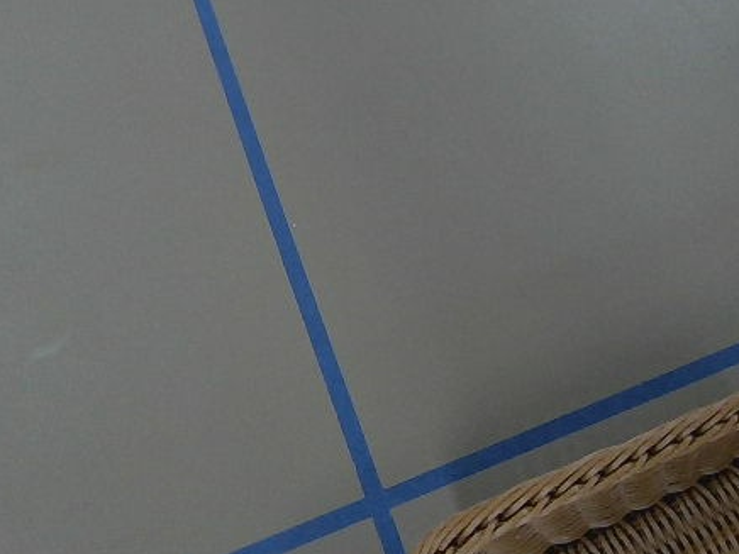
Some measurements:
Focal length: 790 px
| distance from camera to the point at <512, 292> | 0.439 meters. |
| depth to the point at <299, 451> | 0.430 meters. |
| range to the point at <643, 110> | 0.458 meters. |
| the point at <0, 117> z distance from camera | 0.494 meters. |
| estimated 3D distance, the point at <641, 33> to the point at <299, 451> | 0.321 meters. |
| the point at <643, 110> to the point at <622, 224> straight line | 0.073 meters. |
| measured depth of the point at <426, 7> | 0.486 meters. |
